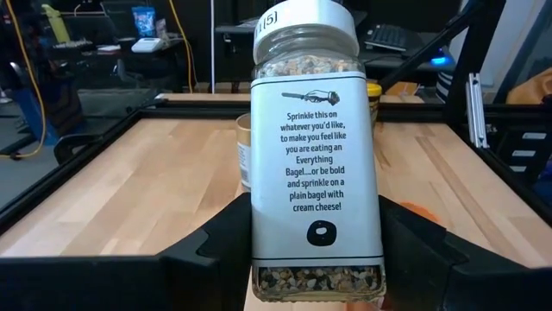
What is the depth value of the white cap located at (306, 22)?
Answer:
The white cap located at (306, 22) sits 0.099 m from the camera.
What is the depth value of the surface at (247, 33)?
Answer:
The surface at (247, 33) sits 1.005 m from the camera.
What is the depth value of the surface at (266, 27)?
Answer:
The surface at (266, 27) sits 0.105 m from the camera.
What is the depth value of the surface at (172, 251)?
Answer:
The surface at (172, 251) sits 0.062 m from the camera.
